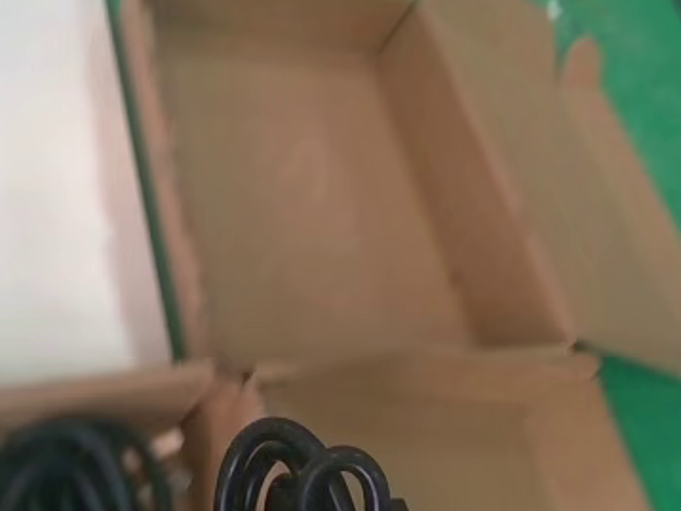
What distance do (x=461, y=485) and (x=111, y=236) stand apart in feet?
0.629

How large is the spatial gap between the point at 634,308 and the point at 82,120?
0.317 meters

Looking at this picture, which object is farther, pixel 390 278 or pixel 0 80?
pixel 390 278

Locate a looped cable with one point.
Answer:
(299, 504)

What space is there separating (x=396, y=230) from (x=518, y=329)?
8.6 centimetres

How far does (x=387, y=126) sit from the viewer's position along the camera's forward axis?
1.501 feet

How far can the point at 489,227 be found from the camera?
0.399 m

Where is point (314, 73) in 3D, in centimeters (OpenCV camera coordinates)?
(-1.6, -11.0, 45.3)

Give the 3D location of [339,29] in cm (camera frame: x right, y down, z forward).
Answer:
(-0.1, -13.8, 45.8)

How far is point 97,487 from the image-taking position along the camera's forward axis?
236 mm

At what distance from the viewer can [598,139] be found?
0.549m

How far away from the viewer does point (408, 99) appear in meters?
0.459

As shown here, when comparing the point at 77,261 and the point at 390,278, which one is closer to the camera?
the point at 77,261

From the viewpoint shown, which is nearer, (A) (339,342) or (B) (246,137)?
(A) (339,342)

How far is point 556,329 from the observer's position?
36.1 cm

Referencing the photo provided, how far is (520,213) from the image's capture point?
1.274 ft

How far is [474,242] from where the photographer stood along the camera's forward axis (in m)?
0.407

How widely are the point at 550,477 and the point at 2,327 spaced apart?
26.5 cm
